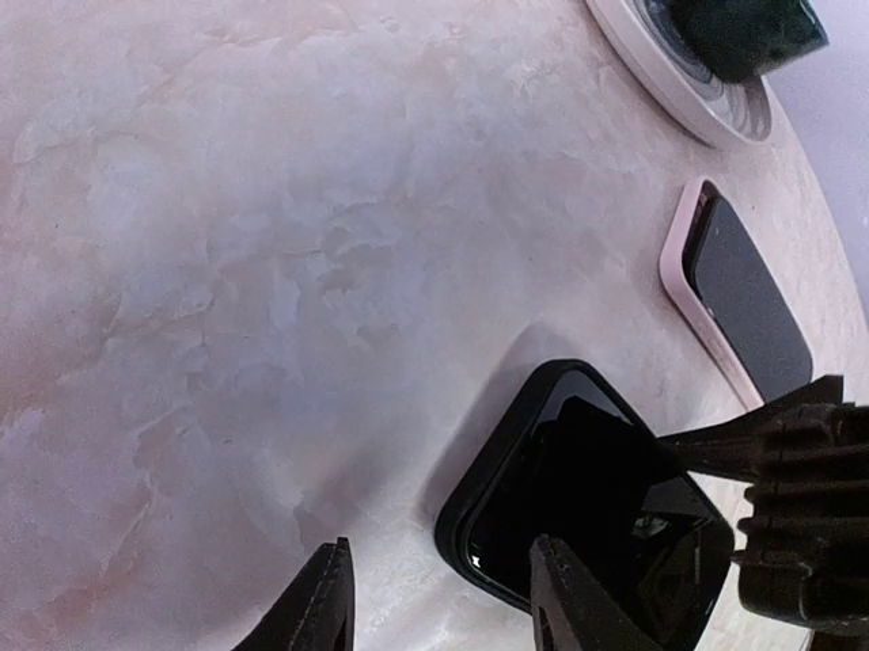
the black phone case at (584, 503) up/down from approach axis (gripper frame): down: 2.5 cm
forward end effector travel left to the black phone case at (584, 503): 3.9 cm
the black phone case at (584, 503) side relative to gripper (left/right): right
